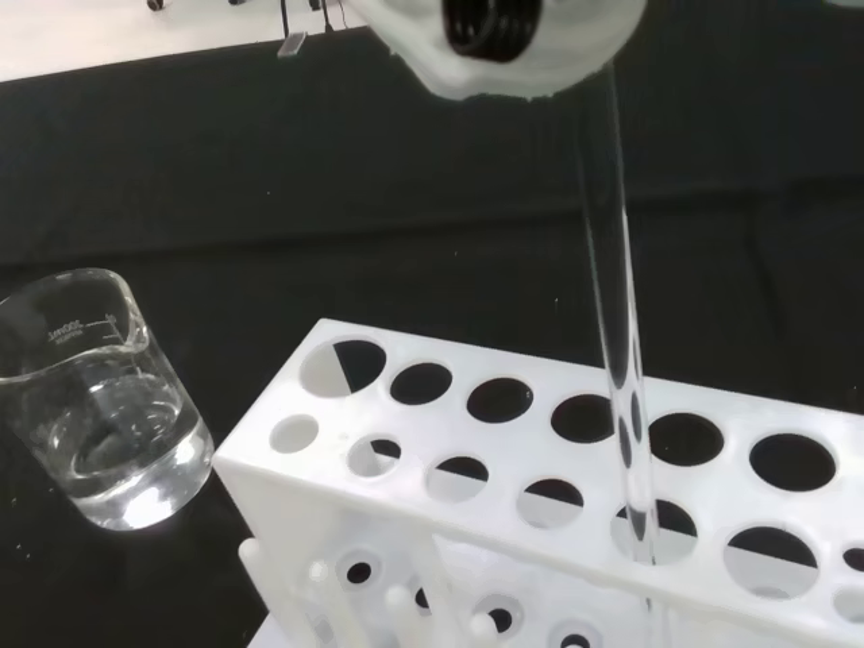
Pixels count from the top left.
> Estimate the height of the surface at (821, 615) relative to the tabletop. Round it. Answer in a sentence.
It's 8 centimeters up.
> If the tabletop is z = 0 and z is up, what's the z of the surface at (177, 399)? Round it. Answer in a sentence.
It's 4 centimeters up.
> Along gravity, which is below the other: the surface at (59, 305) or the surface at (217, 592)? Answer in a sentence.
It's the surface at (217, 592).
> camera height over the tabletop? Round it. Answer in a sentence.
It's 28 centimeters up.
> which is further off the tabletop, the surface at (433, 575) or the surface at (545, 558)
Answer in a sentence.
It's the surface at (545, 558).
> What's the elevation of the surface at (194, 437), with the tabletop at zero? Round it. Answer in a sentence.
It's 2 centimeters up.
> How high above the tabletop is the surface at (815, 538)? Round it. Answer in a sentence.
Its height is 8 centimeters.
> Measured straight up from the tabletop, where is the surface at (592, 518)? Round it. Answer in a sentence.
Its height is 8 centimeters.
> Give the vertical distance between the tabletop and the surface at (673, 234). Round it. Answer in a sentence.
Its height is 0 centimeters.
